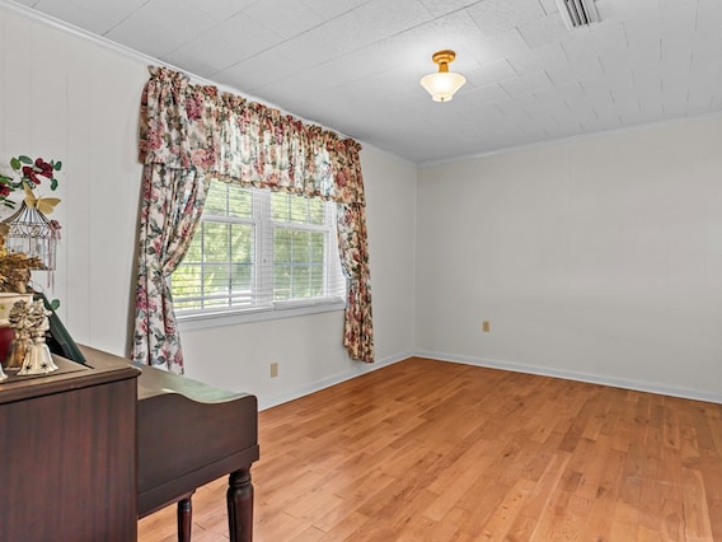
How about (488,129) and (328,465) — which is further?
(488,129)

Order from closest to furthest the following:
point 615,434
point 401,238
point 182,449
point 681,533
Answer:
point 182,449
point 681,533
point 615,434
point 401,238

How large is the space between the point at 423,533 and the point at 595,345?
3.03 metres

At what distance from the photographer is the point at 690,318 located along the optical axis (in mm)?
3654

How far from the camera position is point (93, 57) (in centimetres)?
246

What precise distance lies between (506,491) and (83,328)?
97.3 inches

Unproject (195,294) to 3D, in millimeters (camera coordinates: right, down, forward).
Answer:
(-1164, 165, 3055)

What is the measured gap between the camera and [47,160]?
90.1 inches

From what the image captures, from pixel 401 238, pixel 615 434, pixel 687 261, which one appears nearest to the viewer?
pixel 615 434

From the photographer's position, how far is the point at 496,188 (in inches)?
186

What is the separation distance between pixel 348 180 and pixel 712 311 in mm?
3371

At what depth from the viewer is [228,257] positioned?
3.27 meters

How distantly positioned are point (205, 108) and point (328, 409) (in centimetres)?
240

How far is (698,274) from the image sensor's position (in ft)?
11.9

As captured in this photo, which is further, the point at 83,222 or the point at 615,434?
the point at 615,434

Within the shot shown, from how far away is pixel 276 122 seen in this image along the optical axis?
3.44 meters

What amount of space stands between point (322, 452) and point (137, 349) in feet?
4.18

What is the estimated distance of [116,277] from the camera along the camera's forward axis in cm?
259

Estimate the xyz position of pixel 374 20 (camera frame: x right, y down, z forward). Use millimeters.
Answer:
(72, -1293, 2223)

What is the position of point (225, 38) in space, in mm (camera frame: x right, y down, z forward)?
(-754, -1297, 2424)

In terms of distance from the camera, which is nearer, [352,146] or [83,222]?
[83,222]

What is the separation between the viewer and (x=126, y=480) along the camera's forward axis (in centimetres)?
101

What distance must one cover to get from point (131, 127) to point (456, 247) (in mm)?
3532
